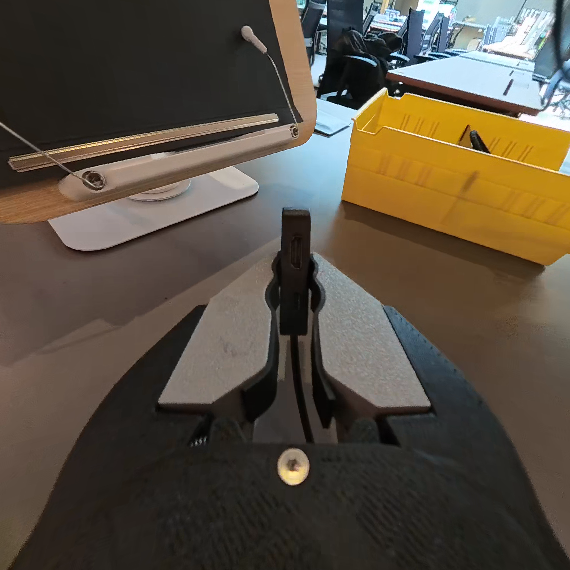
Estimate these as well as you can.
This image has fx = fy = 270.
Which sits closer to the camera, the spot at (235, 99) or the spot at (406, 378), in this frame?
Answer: The spot at (406, 378)
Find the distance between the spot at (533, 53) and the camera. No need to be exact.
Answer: 153 inches
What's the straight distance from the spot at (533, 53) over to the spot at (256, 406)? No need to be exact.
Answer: 256 inches
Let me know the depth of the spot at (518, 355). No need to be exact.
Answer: 9 inches
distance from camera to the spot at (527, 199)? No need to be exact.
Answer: 10 inches
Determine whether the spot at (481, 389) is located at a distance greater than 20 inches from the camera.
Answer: Nope
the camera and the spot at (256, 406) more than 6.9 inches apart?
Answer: Nope
